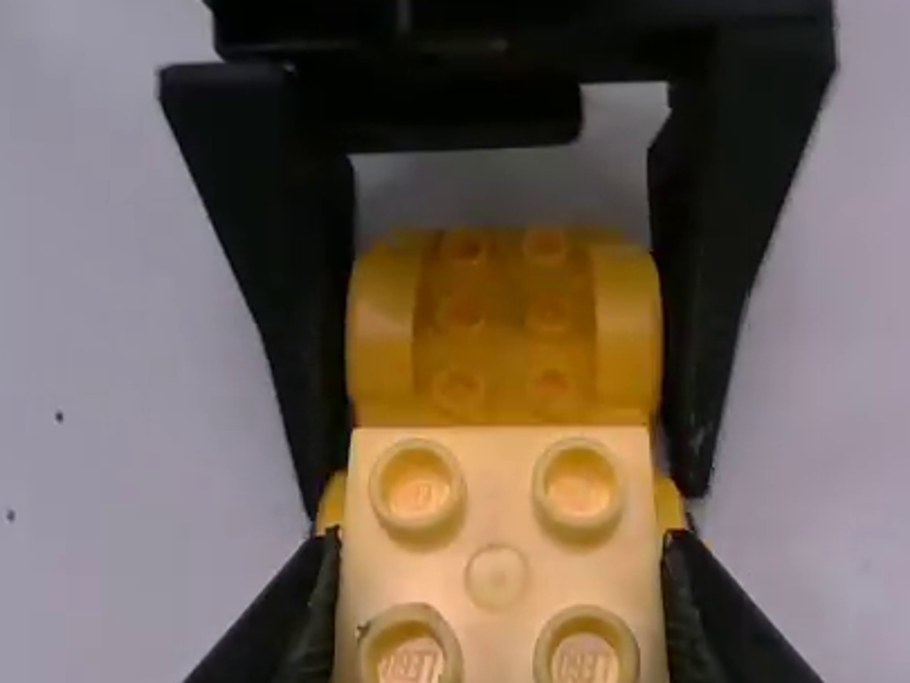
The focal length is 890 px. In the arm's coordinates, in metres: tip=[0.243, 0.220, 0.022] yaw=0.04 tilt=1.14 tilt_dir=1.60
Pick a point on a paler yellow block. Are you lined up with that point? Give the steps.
Paler yellow block: at (499, 609)
Where the gripper would land if it went straight down: (505, 584)
Offset right in the image ≈ -0.001 m
Offset up in the image ≈ -0.005 m
Image right, in the arm's axes = (cos(yaw), sin(yaw)) = (cos(0.04), sin(0.04)) = (0.999, 0.040)
Image up, in the arm's axes = (-sin(yaw), cos(yaw)) = (-0.040, 0.999)
Move = offset right × image right + offset up × image up = -0.001 × (0.999, 0.040) + (-0.005) × (-0.040, 0.999) = (-0.001, -0.005) m
Target = tip + move = (0.243, 0.220) + (-0.001, -0.005) = (0.242, 0.215) m
Distance to move = √((-0.001)² + (-0.005)²) = 0.005 m
Lined up (within 0.02 m)? 0.005 < 0.02, so yes
